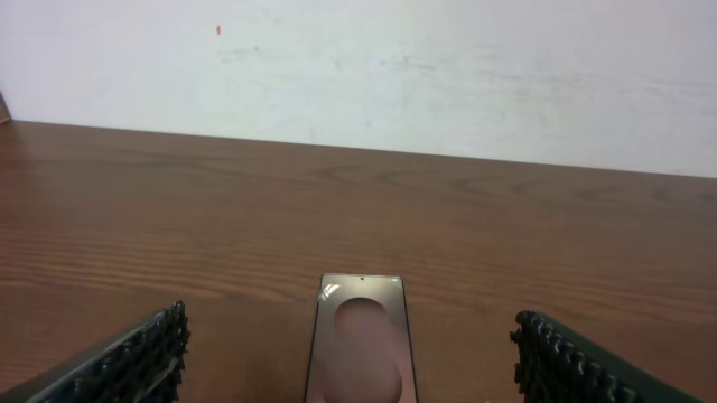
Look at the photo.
From the viewpoint of this photo, the phone at column 361, row 343 is 28.4 centimetres away.
To face the phone at column 361, row 343 head-on, the hand should translate 0.0 centimetres right and 15.2 centimetres down.
